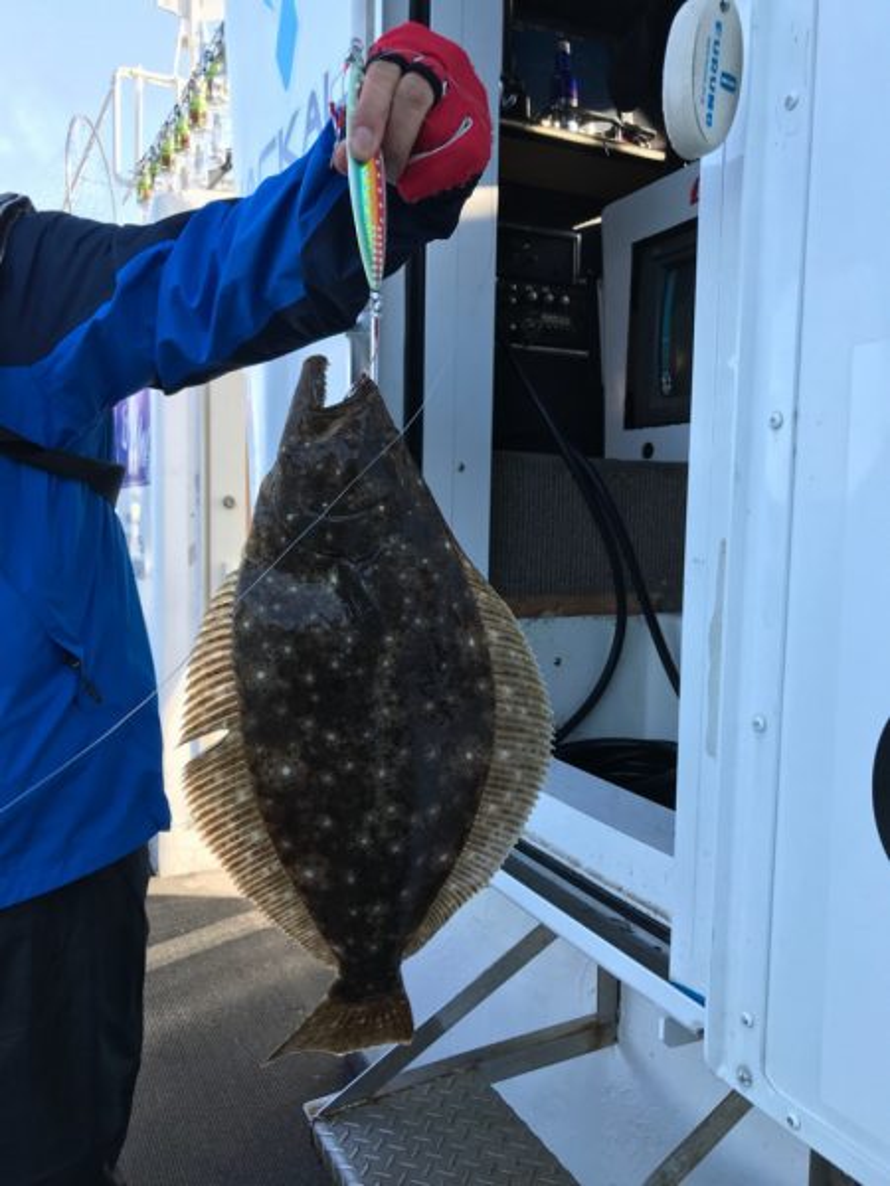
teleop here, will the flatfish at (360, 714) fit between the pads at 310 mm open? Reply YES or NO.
YES

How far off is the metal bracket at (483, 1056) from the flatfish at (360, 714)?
~63.9 cm

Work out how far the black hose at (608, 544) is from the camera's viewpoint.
Its depth is about 169.4 cm.

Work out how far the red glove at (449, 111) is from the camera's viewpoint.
Roughly 90.4 cm from the viewpoint.

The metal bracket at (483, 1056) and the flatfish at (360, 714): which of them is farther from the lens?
I think the metal bracket.

